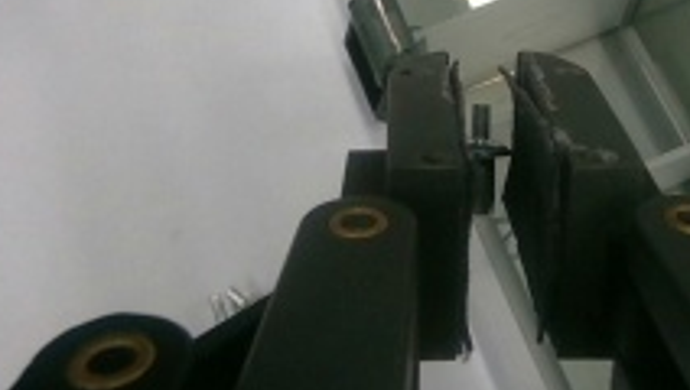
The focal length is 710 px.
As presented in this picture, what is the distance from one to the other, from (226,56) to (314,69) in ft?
0.09

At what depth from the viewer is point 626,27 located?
192 mm

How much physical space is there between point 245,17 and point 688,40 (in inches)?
5.03

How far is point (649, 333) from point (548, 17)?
0.12 metres

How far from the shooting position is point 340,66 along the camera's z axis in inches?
8.18

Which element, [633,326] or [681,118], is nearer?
[633,326]

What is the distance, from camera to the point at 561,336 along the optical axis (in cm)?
8.2

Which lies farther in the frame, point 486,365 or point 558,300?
point 486,365

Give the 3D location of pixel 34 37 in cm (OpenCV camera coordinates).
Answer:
(-9.6, -5.0, 23.0)

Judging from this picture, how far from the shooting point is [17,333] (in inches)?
8.23

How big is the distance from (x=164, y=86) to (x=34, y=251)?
0.193 ft

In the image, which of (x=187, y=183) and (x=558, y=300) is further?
(x=187, y=183)

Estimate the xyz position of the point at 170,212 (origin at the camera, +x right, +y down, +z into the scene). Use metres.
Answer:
(-0.048, 0.004, 0.208)

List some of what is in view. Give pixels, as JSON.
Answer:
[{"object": "small metal screw", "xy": [483, 141]}]

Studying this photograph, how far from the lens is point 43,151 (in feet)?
0.72

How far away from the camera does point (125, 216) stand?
21.0 centimetres

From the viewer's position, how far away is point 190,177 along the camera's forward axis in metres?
0.21

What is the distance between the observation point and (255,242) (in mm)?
201
